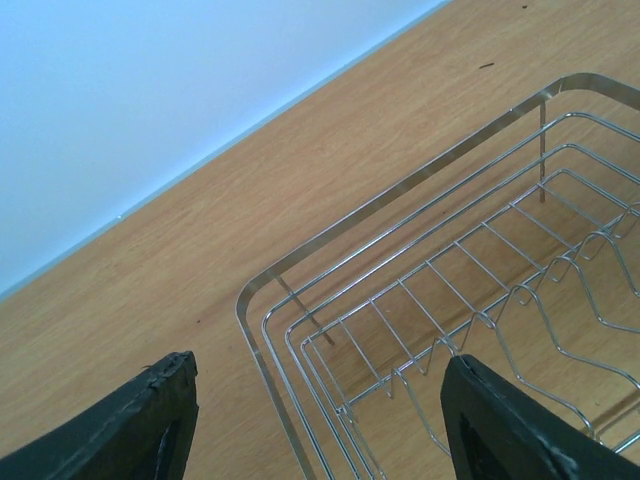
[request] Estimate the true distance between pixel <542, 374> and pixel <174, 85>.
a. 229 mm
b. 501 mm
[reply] b. 501 mm
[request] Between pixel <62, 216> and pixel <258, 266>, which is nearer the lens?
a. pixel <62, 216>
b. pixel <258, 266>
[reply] b. pixel <258, 266>
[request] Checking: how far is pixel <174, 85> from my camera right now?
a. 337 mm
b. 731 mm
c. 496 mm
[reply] c. 496 mm
